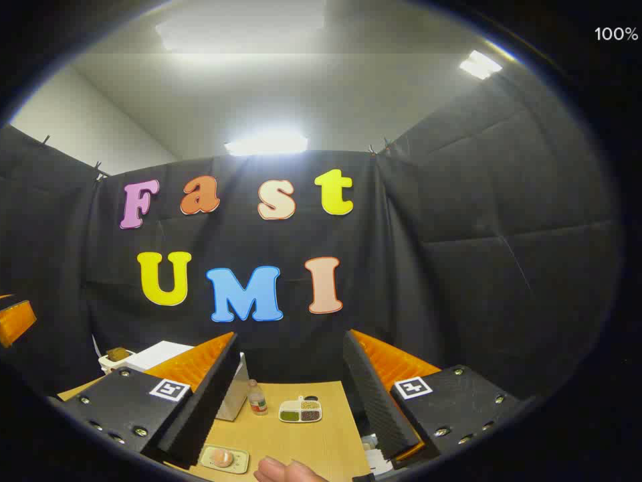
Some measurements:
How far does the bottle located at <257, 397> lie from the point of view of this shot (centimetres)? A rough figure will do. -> The bottle located at <257, 397> sits about 51 centimetres away.
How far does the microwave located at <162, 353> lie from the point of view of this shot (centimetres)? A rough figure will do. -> The microwave located at <162, 353> sits about 54 centimetres away.
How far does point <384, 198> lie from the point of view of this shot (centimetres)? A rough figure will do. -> Point <384, 198> sits about 105 centimetres away.
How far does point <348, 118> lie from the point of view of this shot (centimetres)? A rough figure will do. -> Point <348, 118> sits about 216 centimetres away.
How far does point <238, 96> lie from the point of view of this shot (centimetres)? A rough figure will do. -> Point <238, 96> sits about 156 centimetres away.
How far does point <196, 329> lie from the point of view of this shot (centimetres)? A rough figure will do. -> Point <196, 329> sits about 79 centimetres away.
